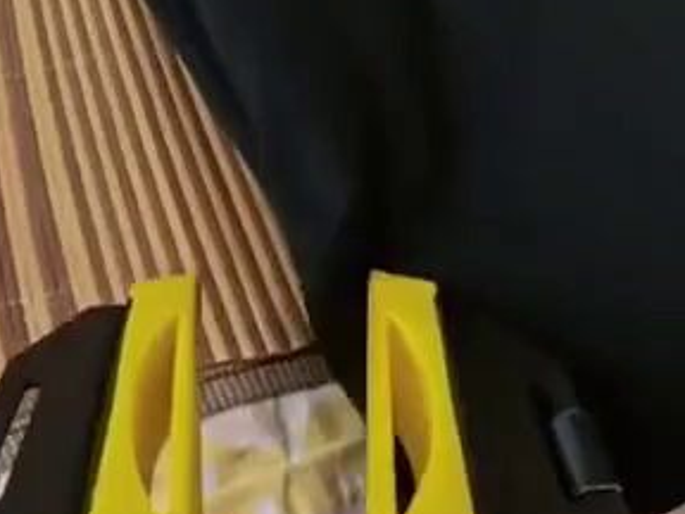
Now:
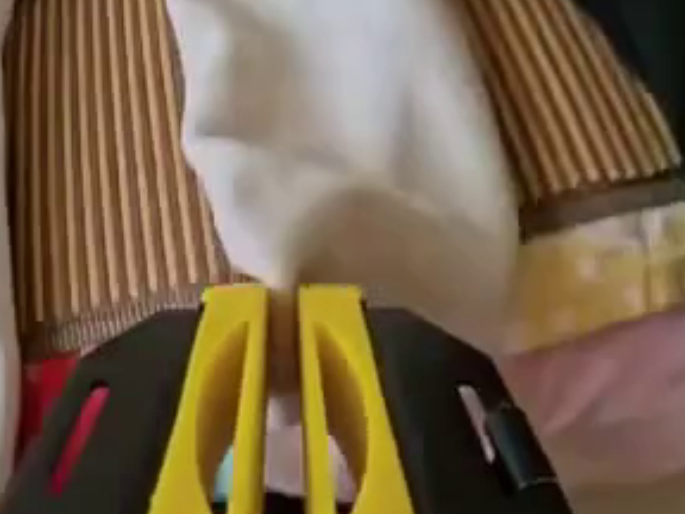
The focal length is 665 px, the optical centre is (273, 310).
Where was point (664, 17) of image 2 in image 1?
[302, 153]
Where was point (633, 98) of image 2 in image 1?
[271, 251]
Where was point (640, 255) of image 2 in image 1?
[269, 457]
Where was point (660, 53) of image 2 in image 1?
[290, 201]
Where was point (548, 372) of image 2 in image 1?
out of view
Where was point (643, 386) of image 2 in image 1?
out of view
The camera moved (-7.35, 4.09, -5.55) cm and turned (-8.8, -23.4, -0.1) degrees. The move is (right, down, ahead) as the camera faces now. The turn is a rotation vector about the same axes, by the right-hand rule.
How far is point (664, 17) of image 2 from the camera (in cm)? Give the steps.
Same point in image 1: (302, 153)
Lens distortion: too large to triangulate
Estimated depth ≈ 23.9 cm
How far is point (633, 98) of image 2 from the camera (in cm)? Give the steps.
Same point in image 1: (271, 251)
Lens distortion: too large to triangulate
Estimated depth ≈ 28.8 cm
